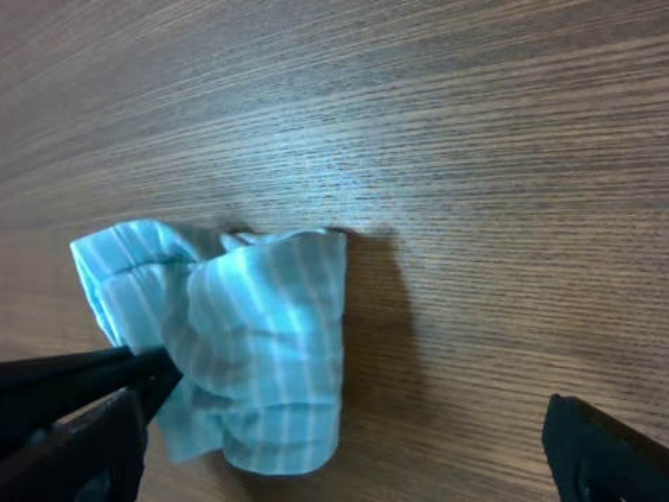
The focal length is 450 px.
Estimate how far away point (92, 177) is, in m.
0.296
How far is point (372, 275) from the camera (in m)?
0.189
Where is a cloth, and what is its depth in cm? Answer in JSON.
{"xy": [225, 297], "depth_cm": 17.4}
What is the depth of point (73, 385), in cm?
17.8
